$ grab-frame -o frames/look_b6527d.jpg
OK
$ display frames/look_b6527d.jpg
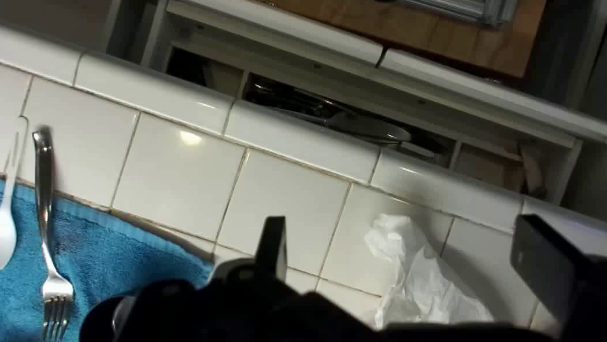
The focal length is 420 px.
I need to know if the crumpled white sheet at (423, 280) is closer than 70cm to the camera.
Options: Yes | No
Yes

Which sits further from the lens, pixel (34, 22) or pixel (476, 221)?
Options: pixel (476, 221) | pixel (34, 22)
pixel (34, 22)

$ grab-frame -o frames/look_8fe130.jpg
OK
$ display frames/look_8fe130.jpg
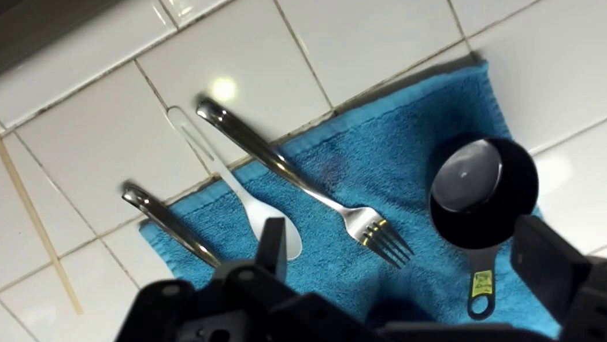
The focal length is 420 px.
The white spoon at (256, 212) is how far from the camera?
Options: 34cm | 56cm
34cm

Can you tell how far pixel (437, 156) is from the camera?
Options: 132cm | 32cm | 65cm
32cm

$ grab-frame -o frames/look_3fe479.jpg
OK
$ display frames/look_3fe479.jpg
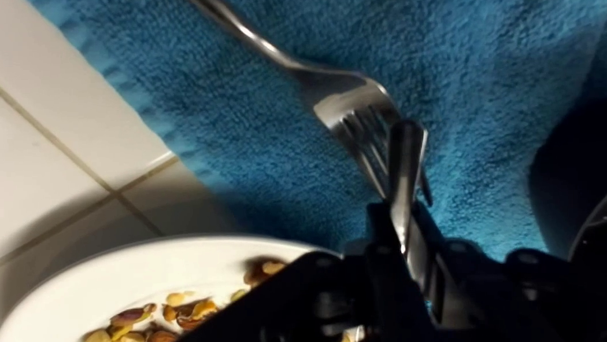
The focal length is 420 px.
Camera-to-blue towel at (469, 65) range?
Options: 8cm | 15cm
15cm

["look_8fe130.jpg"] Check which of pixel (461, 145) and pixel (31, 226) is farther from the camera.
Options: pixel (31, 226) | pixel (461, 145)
pixel (31, 226)

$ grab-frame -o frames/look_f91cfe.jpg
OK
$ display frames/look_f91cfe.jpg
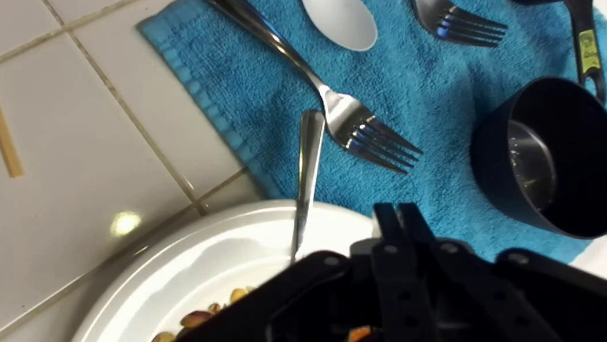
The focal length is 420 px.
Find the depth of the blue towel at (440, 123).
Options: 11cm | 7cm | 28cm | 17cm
28cm

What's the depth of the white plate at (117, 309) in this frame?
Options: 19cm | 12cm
19cm

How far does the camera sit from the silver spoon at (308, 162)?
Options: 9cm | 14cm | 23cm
23cm

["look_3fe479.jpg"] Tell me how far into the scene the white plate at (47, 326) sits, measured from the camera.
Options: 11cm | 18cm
18cm

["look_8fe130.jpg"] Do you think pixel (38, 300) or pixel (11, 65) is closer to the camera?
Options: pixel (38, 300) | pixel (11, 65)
pixel (11, 65)

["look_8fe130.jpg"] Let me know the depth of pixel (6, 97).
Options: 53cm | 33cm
33cm

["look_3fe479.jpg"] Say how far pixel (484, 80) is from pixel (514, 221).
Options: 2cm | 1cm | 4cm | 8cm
8cm

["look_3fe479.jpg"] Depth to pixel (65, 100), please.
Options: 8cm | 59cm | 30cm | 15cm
15cm

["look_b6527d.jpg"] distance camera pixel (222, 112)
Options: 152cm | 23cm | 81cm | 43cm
43cm

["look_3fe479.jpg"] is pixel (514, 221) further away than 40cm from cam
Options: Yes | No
No

